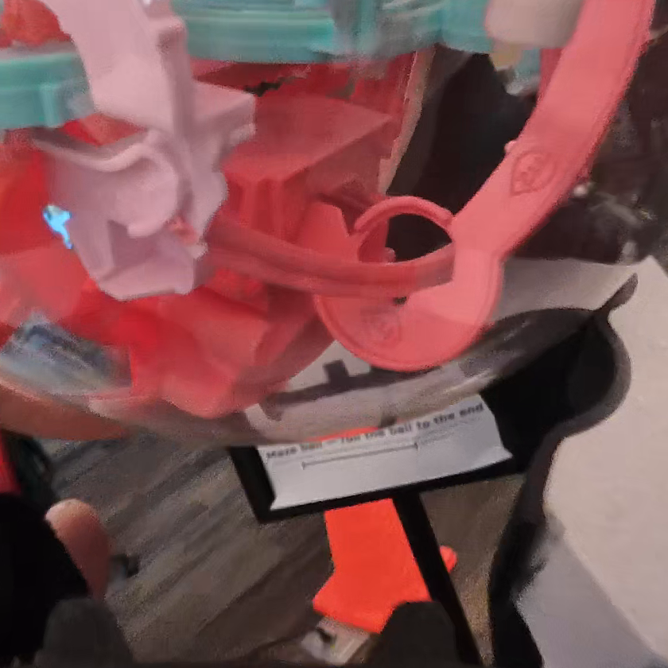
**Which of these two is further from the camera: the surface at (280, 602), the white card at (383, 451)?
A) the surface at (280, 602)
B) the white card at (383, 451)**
A) the surface at (280, 602)

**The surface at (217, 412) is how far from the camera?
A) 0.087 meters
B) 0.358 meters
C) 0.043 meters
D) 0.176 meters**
A) 0.087 meters

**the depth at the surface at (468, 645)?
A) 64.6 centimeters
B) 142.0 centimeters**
A) 64.6 centimeters

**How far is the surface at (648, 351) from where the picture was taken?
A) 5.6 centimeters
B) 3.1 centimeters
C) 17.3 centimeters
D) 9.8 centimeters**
D) 9.8 centimeters

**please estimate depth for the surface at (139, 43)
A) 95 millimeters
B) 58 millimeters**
B) 58 millimeters

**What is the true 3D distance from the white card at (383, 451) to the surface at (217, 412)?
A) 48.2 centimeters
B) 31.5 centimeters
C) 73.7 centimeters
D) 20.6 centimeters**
A) 48.2 centimeters

